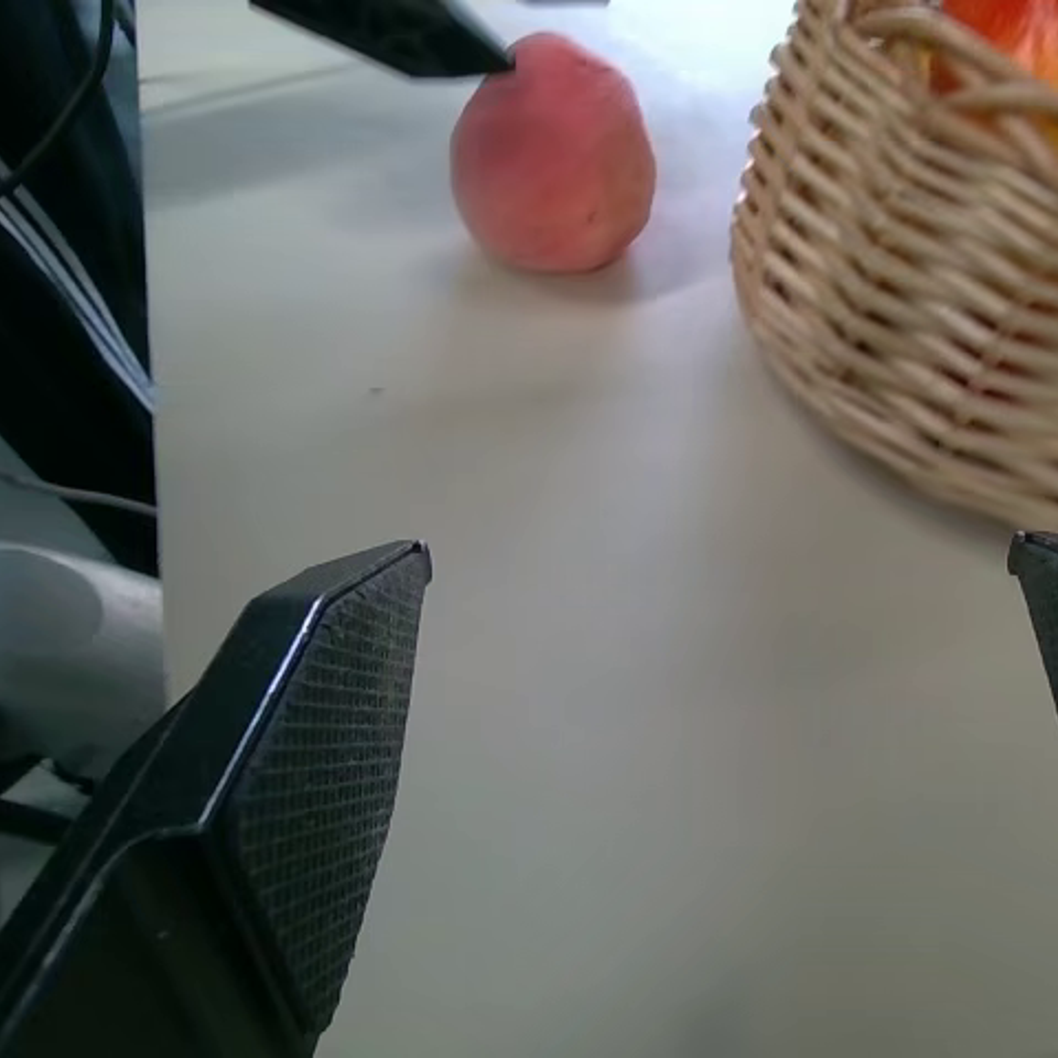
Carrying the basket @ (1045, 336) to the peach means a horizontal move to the left in the frame.
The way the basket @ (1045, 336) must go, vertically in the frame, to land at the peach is up.
